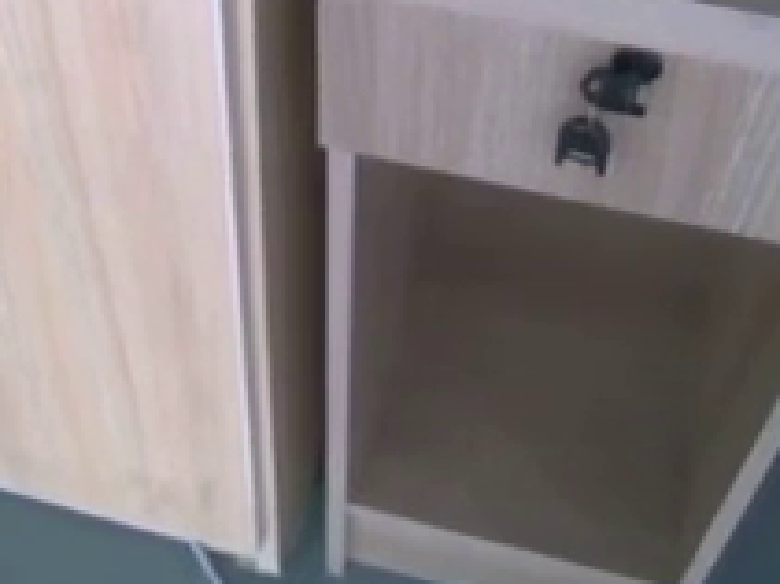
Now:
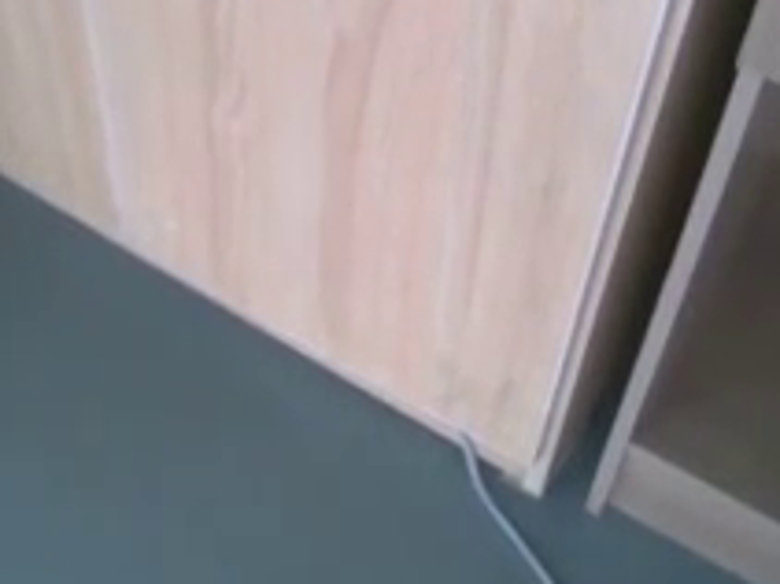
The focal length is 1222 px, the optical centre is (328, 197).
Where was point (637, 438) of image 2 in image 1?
[355, 500]
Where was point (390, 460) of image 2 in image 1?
[116, 579]
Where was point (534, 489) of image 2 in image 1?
[270, 568]
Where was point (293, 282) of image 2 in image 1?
out of view
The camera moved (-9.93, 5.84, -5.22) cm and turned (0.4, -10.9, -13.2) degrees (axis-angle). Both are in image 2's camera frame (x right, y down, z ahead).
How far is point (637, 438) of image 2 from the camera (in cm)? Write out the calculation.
In image 1: (355, 500)
Lens distortion: small
With the camera's turn undone = (355, 500) rotated by (-0.4, 10.9, 13.2) degrees = (516, 539)
Parallax in x = 516 − 637 = -121 px
Pixels from centre = 516 − 328 = 188 px
Depth = (focal length × move right − pixels from centre × move ahead) / parallax = (1222 × (-9.93) − 188 × (-5.22)) / (-121) = (-12134.46 − (-981.36)) / (-121) = -11153.1 / (-121) = 92.2 cm
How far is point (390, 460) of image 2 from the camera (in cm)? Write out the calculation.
In image 1: (116, 579)
Lens distortion: small
With the camera's turn undone = (116, 579) rotated by (-0.4, 10.9, 13.2) degrees = (268, 549)
Parallax in x = 268 − 390 = -122 px
Pixels from centre = 268 − 328 = -60 px
Depth = (focal length × move right − pixels from centre × move ahead) / parallax = (1222 × (-9.93) − (-60) × (-5.22)) / (-122) = (-12134.46 − 313.2) / (-122) = -12447.66 / (-122) = 102.0 cm
